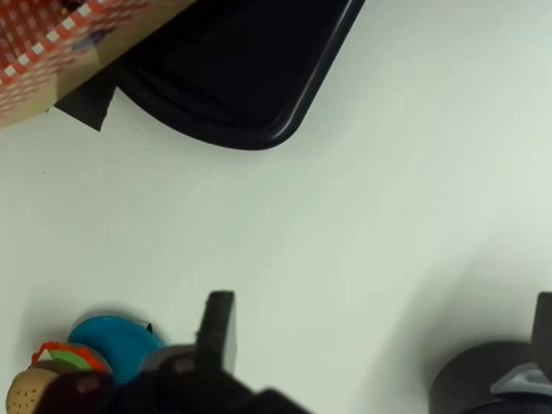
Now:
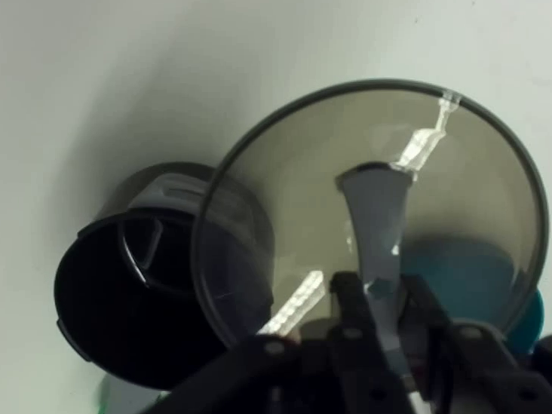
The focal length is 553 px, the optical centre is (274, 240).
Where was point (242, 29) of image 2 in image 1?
[546, 228]
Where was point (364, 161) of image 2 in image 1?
out of view
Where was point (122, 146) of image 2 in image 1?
[439, 330]
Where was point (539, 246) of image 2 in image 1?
out of view
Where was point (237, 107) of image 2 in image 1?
[543, 289]
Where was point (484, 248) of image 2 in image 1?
out of view
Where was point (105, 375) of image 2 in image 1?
out of view
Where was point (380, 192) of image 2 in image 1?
out of view
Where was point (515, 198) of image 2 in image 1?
out of view
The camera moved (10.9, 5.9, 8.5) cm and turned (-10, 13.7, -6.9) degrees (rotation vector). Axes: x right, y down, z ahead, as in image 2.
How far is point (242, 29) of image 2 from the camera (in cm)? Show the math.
Match in image 1: (546, 228)
Lens distortion: small
Corrected for the turn = (546, 228) rotated by (10, -13.7, 6.9) degrees = (404, 158)
Parallax in x = 404 - 242 = 162 px
Pixels from centre = 404 - 274 = 130 px
Depth = (focal length × move right - pixels from centre × move ahead) / parallax = (553 × 10.9 - 130 × 8.5) / 162 = (6027.7 - 1105) / 162 = 4922.7 / 162 = 30.4 cm
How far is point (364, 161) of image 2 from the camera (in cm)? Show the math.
Match in image 1: out of view, so can't triangulate
Depth by eye ≈ 17.5 cm
